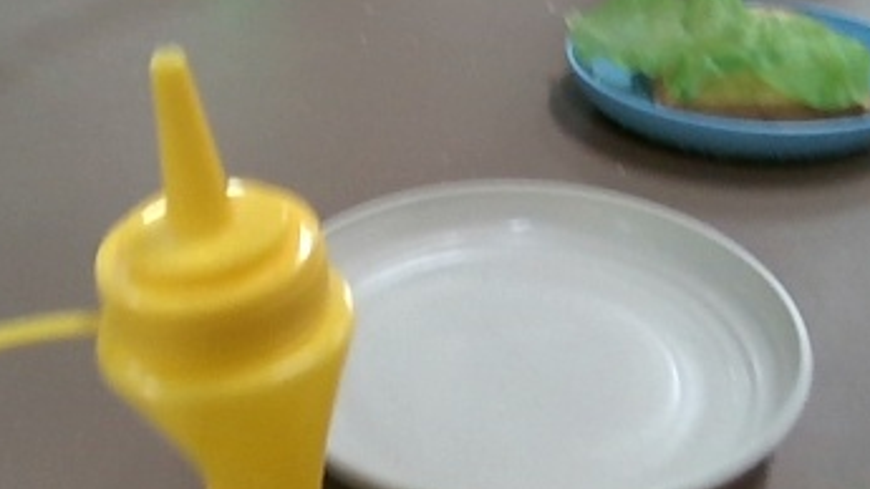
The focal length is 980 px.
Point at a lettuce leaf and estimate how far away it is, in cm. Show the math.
Position in the image: (697, 39)
Edge pixels: (567, 28), (867, 50)
Size in pixels = sqrt((867 - 567)**2 + (50 - 28)**2) = 301 px
Real size ~ 16.1 cm
Distance from the camera = focal length * real size / size in pixels = 980 * 16.1 / 301 = 52.4 cm
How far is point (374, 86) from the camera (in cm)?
58.0
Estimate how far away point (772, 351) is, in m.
0.348
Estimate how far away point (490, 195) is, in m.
0.425
